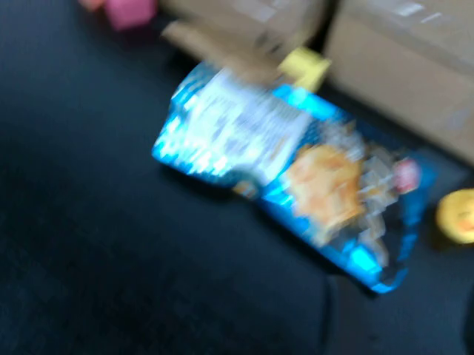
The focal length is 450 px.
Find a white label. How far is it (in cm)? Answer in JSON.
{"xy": [246, 125], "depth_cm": 37.1}
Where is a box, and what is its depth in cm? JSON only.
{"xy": [401, 53], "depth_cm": 39.0}
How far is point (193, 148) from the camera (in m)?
0.374
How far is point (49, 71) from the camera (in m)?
0.429
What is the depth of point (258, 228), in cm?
38.1
